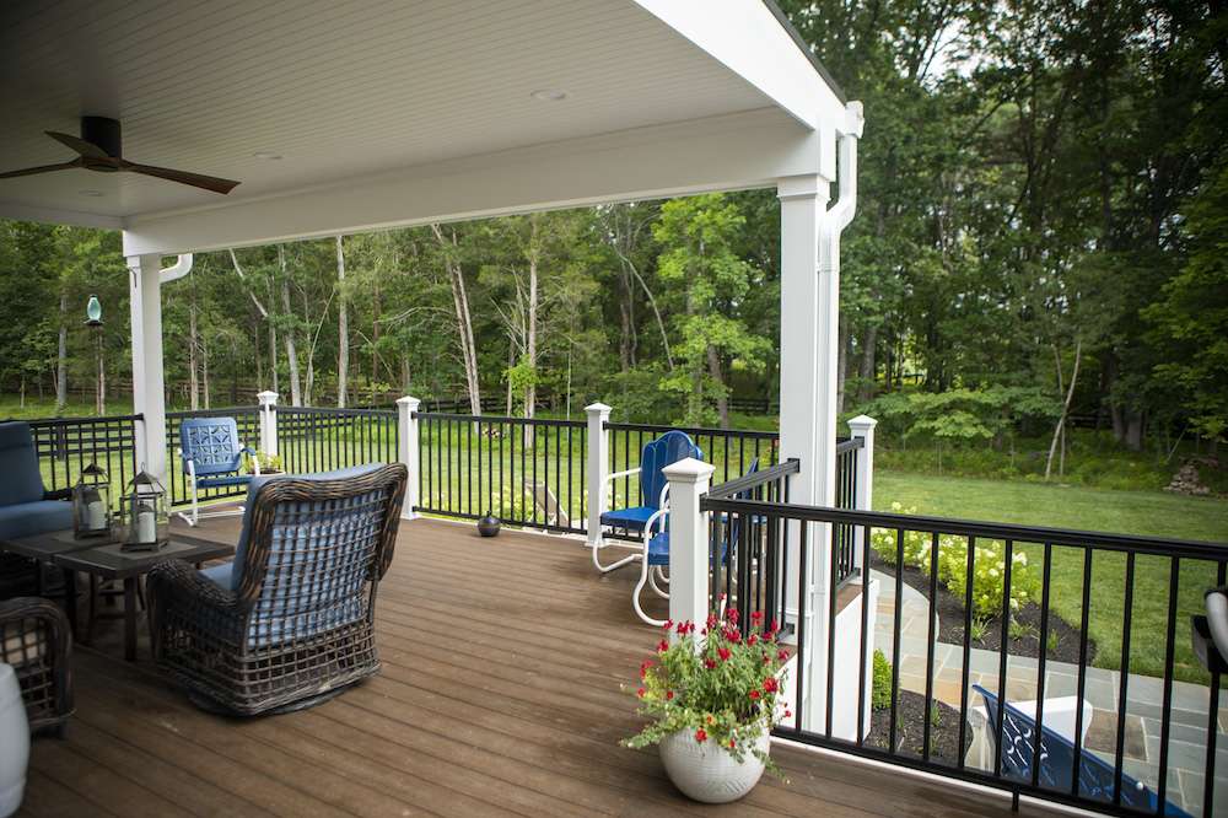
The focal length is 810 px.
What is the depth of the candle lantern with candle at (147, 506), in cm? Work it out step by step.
Edges: (143, 471), (143, 551)
Real span: about 38.5 cm
Apparent span = 551 - 471 = 80 px
Depth = focal length * real span / apparent span = 810 * 38.5 / 80 = 389.8 cm
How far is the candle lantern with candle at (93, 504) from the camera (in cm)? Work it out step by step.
Edges: (90, 462), (93, 537)
Real span: about 38.0 cm
Apparent span = sqrt((93 - 90)^2 + (537 - 462)^2) = 75 px
Depth = focal length * real span / apparent span = 810 * 38.0 / 75 = 410.4 cm
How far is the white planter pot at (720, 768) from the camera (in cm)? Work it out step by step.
Edges: (660, 760), (766, 767)
Real span: about 32.8 cm
Apparent span = sqrt((766 - 660)^2 + (767 - 760)^2) = 106 px
Depth = focal length * real span / apparent span = 810 * 32.8 / 106 = 250.6 cm
